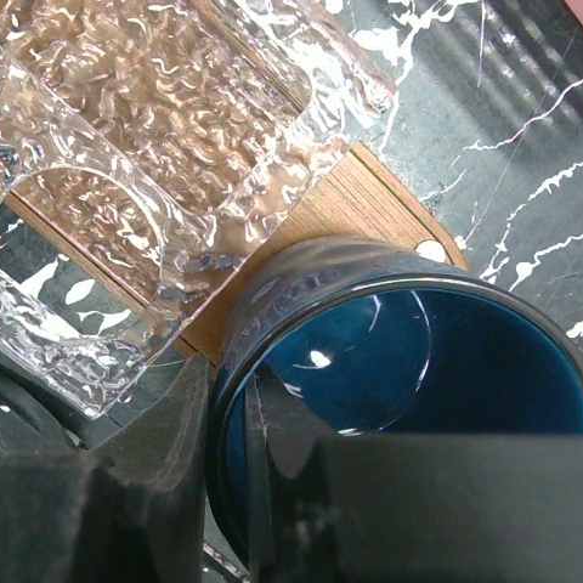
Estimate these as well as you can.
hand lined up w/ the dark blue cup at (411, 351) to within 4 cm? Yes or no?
no
